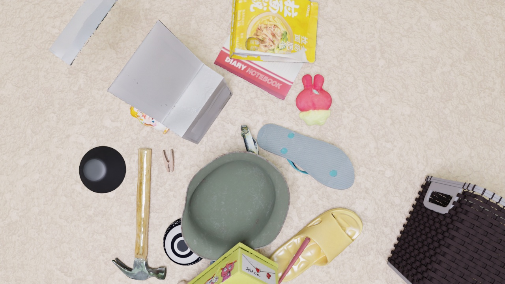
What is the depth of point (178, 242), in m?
0.867
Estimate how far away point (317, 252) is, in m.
0.852
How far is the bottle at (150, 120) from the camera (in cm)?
92.2
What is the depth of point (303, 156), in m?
0.896
